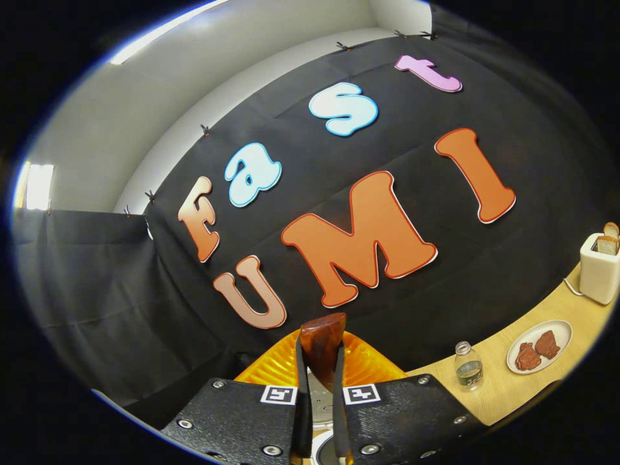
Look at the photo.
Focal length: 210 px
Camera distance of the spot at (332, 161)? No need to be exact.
About 54 centimeters.
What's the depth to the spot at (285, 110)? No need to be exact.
About 59 centimeters.
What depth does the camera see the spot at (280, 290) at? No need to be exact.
About 63 centimeters.
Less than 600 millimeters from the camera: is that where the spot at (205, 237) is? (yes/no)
No.
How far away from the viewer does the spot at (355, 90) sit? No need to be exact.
About 50 centimeters.
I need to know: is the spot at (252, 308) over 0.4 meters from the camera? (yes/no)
Yes.
